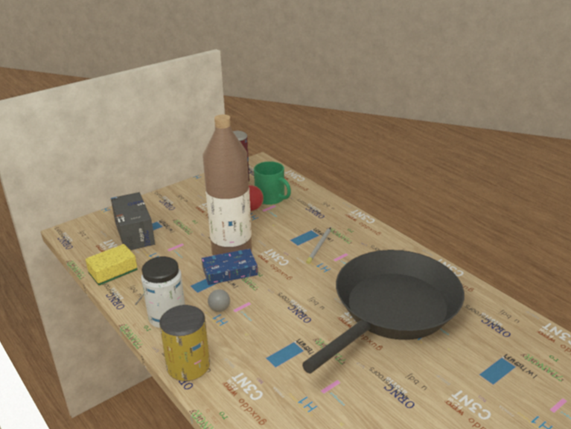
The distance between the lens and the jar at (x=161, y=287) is 1094 mm.
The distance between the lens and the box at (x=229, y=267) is 1262 mm.
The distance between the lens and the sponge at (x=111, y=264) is 1258 mm.
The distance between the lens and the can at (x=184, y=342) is 992 mm.
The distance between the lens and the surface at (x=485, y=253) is 2733 mm.
